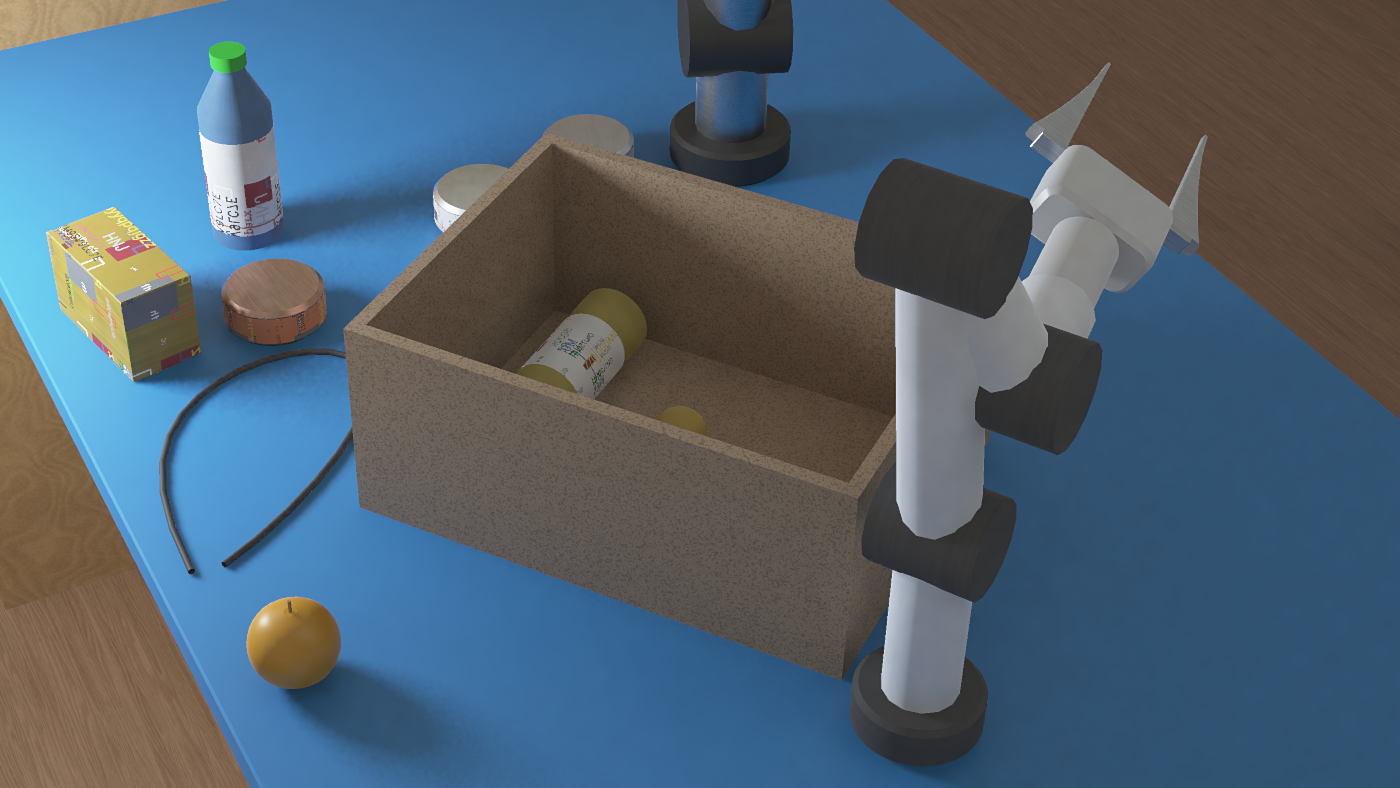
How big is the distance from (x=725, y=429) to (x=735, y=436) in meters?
0.012

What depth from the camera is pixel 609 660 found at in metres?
1.605

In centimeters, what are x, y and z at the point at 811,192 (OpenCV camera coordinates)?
(10.3, -18.6, 208.4)

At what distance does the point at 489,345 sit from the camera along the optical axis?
182.6 centimetres

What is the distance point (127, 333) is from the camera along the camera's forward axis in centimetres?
180.9

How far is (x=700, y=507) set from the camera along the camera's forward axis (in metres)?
1.560

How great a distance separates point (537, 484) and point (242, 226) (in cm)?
49.8

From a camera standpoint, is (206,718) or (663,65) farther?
(206,718)

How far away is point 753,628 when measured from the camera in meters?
1.605

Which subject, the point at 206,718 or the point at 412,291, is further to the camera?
the point at 206,718

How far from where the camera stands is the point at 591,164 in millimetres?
1816

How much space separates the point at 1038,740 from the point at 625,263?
54.7 cm

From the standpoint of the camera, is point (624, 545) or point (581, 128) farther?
point (581, 128)

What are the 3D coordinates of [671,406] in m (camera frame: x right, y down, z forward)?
(-0.023, 0.010, 1.827)

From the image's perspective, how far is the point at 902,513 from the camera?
142.6cm

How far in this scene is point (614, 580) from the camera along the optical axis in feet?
5.389

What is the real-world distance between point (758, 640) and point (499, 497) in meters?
0.216
